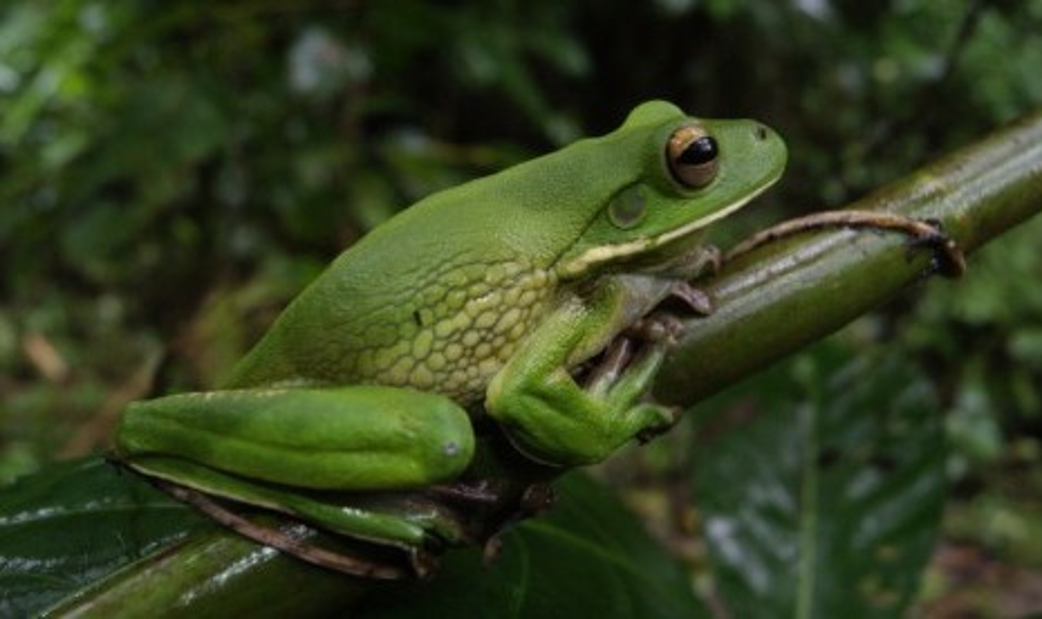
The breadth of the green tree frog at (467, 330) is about 34 millimetres.
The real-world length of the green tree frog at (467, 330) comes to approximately 80 millimetres.
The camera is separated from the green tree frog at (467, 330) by 194 millimetres.
